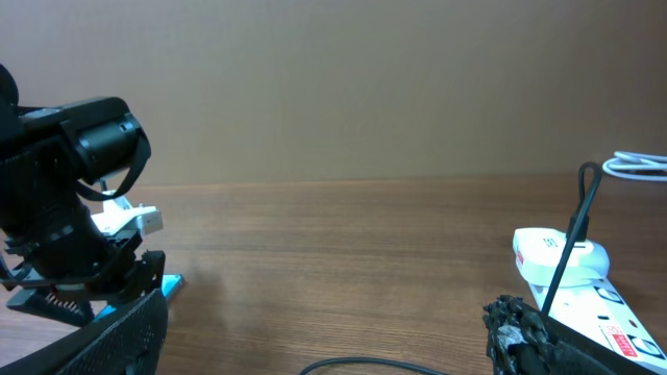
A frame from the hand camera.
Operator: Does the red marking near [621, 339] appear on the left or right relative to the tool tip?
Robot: right
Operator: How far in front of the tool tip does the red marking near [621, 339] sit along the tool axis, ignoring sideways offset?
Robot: about 11.1 cm
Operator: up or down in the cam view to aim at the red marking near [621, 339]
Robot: down
